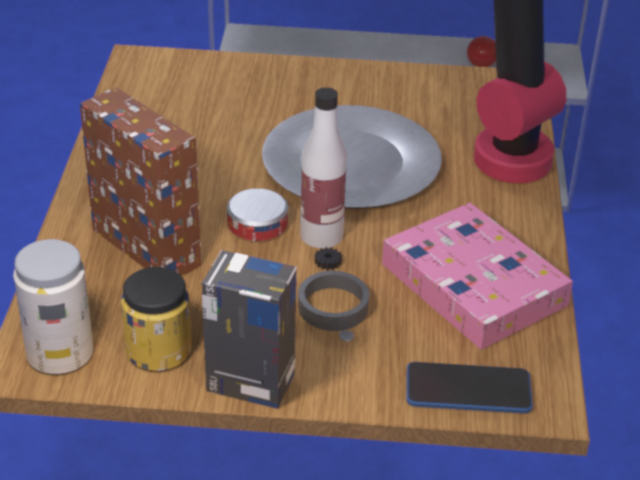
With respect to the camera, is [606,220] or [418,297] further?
[606,220]

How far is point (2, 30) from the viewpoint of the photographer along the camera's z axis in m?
3.93

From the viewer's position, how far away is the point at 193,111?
6.732ft

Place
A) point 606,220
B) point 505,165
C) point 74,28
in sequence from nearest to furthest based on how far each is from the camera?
1. point 505,165
2. point 606,220
3. point 74,28

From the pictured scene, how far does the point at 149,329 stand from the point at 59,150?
6.532 feet

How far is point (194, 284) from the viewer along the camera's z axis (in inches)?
67.75

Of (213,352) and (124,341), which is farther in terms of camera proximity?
(124,341)

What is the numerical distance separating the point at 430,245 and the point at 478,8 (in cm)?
253.2

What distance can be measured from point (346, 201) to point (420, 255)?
18.6 cm

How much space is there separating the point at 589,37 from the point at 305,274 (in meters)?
2.50

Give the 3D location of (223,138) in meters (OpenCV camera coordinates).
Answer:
(-0.148, -0.156, 1.994)

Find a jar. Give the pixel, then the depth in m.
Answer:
[156,318], 1.533 m

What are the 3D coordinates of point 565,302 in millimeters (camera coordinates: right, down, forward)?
(322, 82, 1697)

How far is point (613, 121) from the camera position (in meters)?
3.62

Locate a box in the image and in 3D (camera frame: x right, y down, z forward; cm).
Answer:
(476, 274), at (20.3, 4.5, 168.5)

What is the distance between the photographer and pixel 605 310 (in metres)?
2.99

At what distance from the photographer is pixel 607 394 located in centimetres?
277.6

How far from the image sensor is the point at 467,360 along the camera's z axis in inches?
63.77

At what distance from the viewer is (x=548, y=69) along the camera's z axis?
1882 mm
